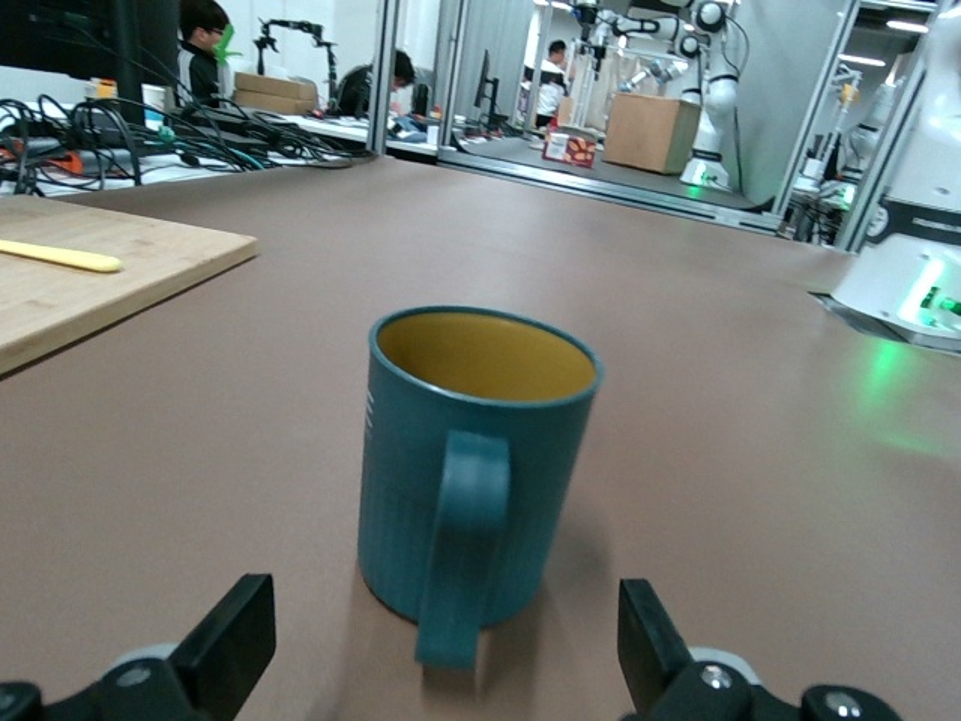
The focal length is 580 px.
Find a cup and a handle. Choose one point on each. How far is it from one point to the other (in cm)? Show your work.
Cup: at (445, 401), depth: about 16.5 cm
Handle: at (475, 484), depth: about 15.1 cm
Gap in the image plane: about 2.2 cm
Depth gap = 16.5 - 15.1 = 1.4 cm
Distance = sqrt(gap in the image plane^2 + depth gap^2) = sqrt(2.2^2 + 1.4^2) = 2.6 cm
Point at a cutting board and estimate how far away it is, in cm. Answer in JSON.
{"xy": [51, 304], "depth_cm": 35.3}
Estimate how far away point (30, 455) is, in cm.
24.9
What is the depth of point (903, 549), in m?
0.294
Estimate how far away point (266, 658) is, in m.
0.144
